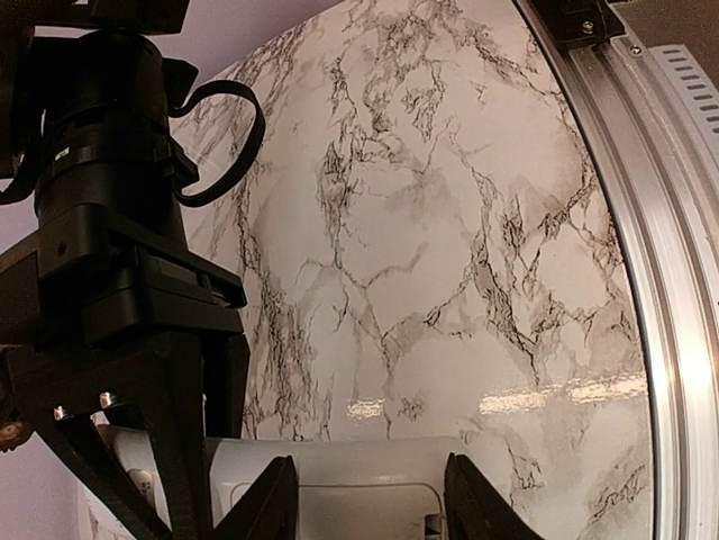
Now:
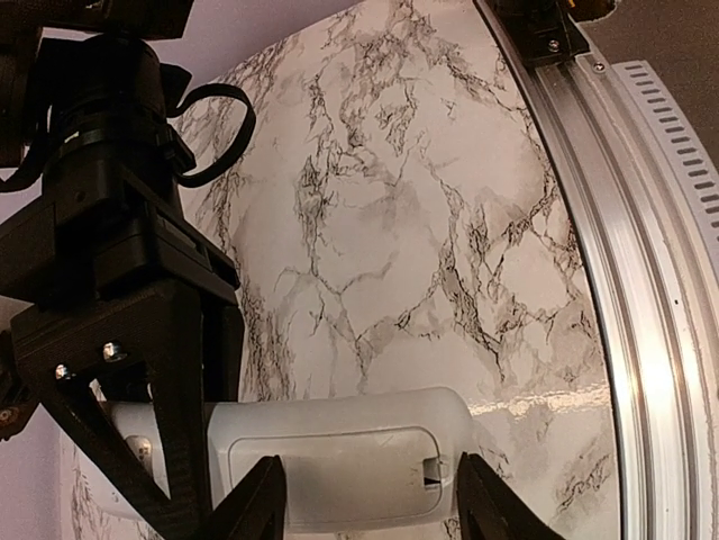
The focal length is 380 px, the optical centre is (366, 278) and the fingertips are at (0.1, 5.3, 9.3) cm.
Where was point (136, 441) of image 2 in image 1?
[138, 475]
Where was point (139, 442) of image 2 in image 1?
[142, 476]
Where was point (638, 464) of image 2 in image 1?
[673, 473]
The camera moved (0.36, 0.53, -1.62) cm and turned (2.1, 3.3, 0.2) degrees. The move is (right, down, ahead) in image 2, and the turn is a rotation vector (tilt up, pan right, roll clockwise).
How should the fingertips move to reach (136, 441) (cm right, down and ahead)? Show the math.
Match in image 1: (138, 475)
Lens distortion: too large to triangulate
Depth ≈ 9.9 cm
Right of the camera ≈ -7.4 cm
Down from the camera ≈ 5.2 cm
Offset = (right, down, depth) - fingertips = (-7.4, 5.2, 9.9) - (0.1, 5.3, 9.3) = (-7.5, -0.1, 0.6) cm
Would closing now pinch that exact spot? no
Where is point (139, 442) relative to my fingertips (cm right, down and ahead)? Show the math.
Match in image 1: (142, 476)
Lens distortion: too large to triangulate
Depth ≈ 9.9 cm
Right of the camera ≈ -7.2 cm
Down from the camera ≈ 5.3 cm
Offset = (right, down, depth) - fingertips = (-7.2, 5.3, 9.9) - (0.1, 5.3, 9.3) = (-7.3, 0.0, 0.6) cm
Would closing now pinch that exact spot? no
